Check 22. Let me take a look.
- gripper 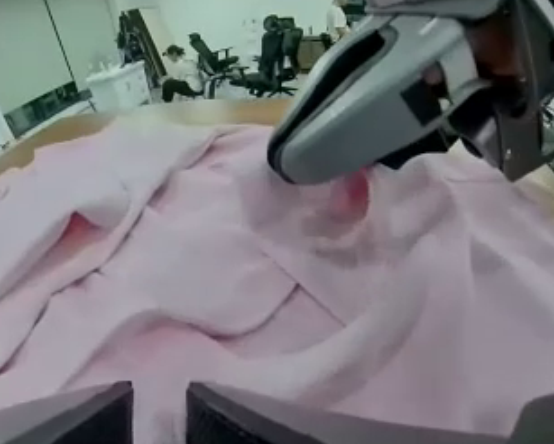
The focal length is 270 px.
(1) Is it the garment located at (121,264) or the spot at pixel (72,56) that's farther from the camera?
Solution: The spot at pixel (72,56)
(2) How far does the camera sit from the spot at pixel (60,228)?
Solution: 0.148 m
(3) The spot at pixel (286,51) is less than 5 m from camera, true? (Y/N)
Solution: Y
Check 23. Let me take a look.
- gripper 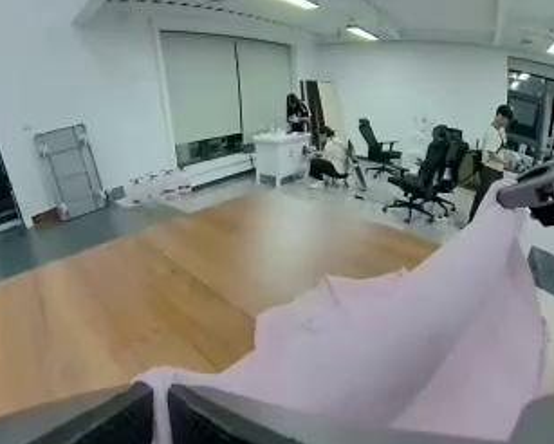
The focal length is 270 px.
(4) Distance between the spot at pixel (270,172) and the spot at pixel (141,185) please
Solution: 2.177 m
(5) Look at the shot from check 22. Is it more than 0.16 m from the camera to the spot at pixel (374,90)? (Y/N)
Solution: N
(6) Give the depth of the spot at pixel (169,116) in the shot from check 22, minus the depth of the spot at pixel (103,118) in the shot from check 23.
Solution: -2.500 m
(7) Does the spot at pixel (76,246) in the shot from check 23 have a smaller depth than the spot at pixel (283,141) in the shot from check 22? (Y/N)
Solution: N
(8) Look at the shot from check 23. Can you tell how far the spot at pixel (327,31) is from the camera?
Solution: 5.663 m
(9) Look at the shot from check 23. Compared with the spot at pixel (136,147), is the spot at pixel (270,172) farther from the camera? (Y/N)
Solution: Y
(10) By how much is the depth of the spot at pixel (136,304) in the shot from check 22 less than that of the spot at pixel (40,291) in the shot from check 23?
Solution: 0.269 m
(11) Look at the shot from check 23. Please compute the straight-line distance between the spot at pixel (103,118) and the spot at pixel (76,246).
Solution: 1.859 m
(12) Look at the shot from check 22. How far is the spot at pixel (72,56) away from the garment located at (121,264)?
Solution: 5.453 m
